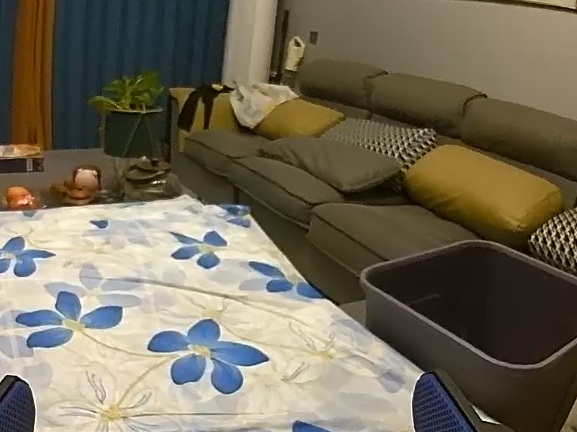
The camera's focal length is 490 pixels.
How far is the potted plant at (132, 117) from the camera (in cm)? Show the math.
Physical size ≈ 19.5 cm
Edges: (101, 124), (161, 111)
Apparent size = sqrt((161 - 101)^2 + (124 - 111)^2) = 61 px
Distance = focal length * physical size / apparent size = 490 * 19.5 / 61 = 156.6 cm
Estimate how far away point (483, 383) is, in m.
0.346
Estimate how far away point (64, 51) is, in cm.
302.6
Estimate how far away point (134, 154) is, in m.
1.478
